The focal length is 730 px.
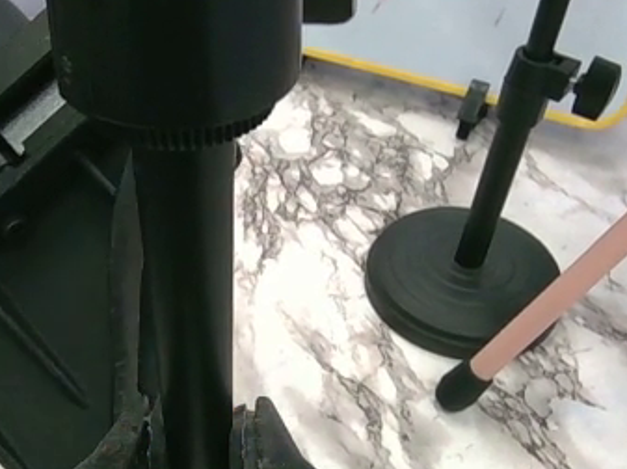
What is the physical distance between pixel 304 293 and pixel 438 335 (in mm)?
80

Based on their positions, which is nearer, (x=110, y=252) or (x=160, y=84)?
(x=160, y=84)

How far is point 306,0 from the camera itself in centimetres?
20.7

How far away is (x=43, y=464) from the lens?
0.159m

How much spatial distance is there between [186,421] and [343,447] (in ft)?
0.830

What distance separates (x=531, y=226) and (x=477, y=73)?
127 mm

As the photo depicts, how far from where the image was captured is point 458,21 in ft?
1.808

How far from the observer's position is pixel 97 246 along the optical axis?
0.569 feet

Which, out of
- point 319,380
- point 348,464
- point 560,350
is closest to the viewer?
point 348,464

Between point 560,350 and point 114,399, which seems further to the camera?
point 560,350

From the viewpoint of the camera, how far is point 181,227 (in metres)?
0.081

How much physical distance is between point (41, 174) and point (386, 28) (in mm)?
436

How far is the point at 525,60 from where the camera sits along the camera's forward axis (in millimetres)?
338

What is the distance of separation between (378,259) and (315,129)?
15.2 cm

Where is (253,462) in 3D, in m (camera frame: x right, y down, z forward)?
(-0.008, 0.033, 0.101)

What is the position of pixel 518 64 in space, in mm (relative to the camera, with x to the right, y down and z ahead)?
(89, -74, 341)

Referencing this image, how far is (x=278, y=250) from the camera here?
44.9cm

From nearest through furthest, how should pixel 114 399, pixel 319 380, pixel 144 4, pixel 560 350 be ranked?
pixel 144 4, pixel 114 399, pixel 319 380, pixel 560 350

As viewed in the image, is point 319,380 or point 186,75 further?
point 319,380

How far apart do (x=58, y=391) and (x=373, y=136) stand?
16.14 inches

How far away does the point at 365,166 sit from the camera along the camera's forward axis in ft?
1.702

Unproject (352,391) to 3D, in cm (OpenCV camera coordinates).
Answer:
(2.0, 8.1, 37.4)

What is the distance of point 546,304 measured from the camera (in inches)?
13.25
